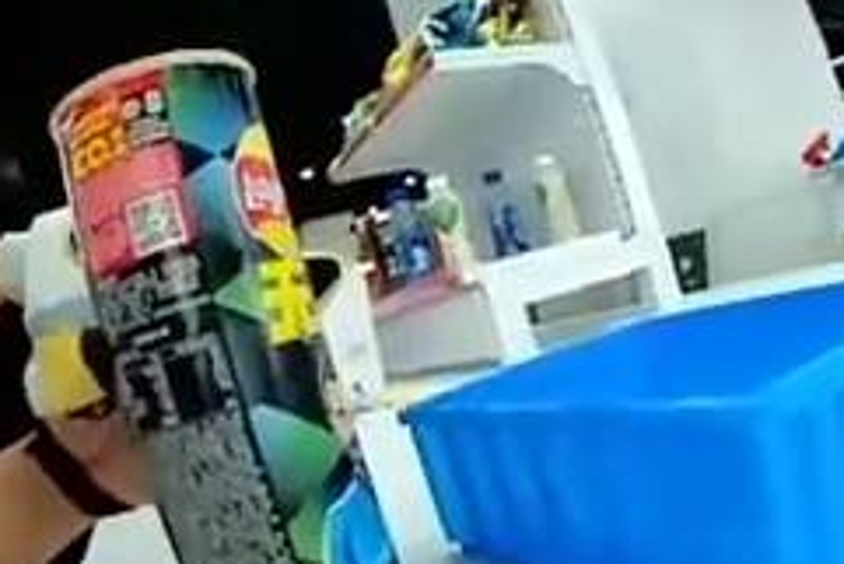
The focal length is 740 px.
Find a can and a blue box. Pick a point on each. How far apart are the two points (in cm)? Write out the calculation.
Can: at (190, 257), depth ≈ 18.4 cm
Blue box: at (730, 467), depth ≈ 16.6 cm
Offset in the image plane ≈ 14.4 cm
Depth offset = 18.4 − 16.6 = 1.8 cm
Distance = √(offset in the image plane² + depth offset²) = √(14.4² + 1.8²) = 14.5 cm
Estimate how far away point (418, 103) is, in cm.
133.6
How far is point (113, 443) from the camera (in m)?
0.316
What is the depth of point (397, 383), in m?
1.446
